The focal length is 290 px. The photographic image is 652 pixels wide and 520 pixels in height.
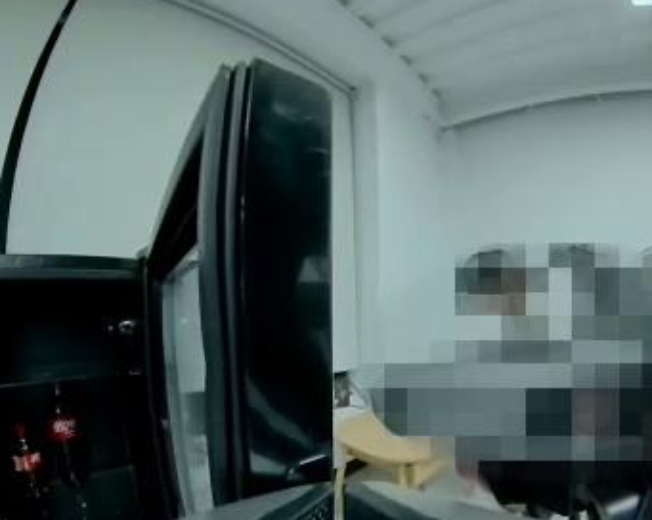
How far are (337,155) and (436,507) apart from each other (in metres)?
1.982

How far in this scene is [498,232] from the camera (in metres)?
2.276

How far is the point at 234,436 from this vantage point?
0.280ft

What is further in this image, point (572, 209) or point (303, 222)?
point (572, 209)

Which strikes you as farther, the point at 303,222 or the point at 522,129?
the point at 522,129

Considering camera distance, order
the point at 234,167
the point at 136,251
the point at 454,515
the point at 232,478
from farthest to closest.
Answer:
the point at 136,251 > the point at 234,167 > the point at 232,478 > the point at 454,515

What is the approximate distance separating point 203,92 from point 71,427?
1.457 m

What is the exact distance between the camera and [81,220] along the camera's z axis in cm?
91.7

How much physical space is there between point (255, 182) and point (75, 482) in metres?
0.736

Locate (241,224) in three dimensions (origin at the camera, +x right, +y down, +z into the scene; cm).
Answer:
(-2.9, -1.3, 10.3)

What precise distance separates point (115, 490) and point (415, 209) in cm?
223.9

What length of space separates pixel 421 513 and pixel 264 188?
0.120m

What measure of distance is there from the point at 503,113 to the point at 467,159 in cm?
55.1

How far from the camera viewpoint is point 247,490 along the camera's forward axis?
0.262ft

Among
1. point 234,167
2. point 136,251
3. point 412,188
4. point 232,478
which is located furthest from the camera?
point 412,188

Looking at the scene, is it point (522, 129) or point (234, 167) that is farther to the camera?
point (522, 129)

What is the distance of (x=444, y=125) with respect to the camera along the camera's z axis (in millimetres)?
2591

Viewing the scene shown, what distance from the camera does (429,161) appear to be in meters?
2.418

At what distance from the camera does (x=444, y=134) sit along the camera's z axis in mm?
2665

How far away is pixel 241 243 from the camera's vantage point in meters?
0.102

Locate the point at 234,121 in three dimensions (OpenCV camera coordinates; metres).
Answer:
(-0.035, -0.055, 0.112)

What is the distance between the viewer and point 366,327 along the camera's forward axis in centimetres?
171.5

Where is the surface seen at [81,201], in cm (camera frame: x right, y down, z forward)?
(-89.4, -27.0, 92.6)
